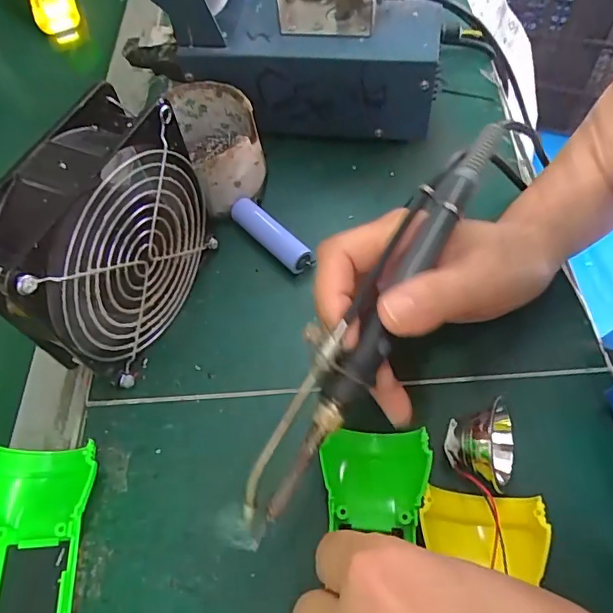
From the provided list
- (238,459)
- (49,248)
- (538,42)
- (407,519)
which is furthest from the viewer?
(538,42)

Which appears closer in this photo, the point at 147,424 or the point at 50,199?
the point at 50,199

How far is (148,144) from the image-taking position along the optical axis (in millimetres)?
234

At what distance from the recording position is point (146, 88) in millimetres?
435

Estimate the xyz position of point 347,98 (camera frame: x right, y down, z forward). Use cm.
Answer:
(2.8, -14.6, 34.5)

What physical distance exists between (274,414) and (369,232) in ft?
0.38

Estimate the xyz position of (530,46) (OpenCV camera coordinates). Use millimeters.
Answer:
(527, -610, 1159)

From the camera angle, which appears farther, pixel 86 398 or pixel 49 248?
pixel 86 398

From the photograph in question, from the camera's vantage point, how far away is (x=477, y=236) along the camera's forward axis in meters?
0.23

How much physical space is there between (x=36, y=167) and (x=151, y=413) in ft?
0.47

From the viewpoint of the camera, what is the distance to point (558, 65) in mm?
1165

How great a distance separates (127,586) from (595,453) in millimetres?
243

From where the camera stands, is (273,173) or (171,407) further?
(273,173)

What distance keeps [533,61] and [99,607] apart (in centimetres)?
131.3

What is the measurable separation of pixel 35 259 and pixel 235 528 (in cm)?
14.0

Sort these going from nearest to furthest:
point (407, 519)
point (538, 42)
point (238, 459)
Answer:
point (407, 519) → point (238, 459) → point (538, 42)

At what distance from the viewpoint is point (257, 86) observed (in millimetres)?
347

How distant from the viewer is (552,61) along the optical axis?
3.796ft

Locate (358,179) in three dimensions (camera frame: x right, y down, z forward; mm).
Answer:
(38, -92, 358)

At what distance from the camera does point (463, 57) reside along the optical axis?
0.41 meters

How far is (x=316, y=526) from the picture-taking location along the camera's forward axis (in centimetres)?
24.9

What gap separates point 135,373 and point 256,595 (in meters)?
0.14

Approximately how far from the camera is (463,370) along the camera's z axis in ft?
0.91
